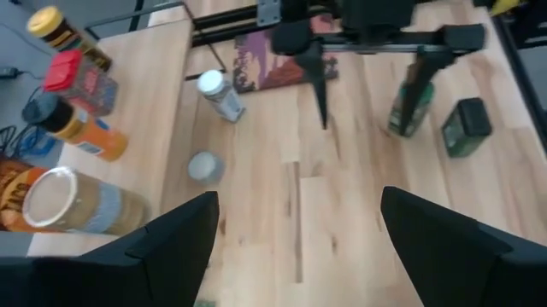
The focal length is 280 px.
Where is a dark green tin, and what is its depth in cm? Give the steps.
Pixel: (466, 128)
Endpoints: (457, 103), (473, 151)
Apparent span = √((473 − 457)² + (151 − 103)²) = 51 px
Physical span ≈ 7.1 cm
Distance from the camera = focal length × physical span / apparent span = 280 × 7.1 / 51 = 39.0 cm
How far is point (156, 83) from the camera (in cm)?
44.0
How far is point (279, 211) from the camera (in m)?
0.46
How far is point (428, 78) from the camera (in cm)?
24.7
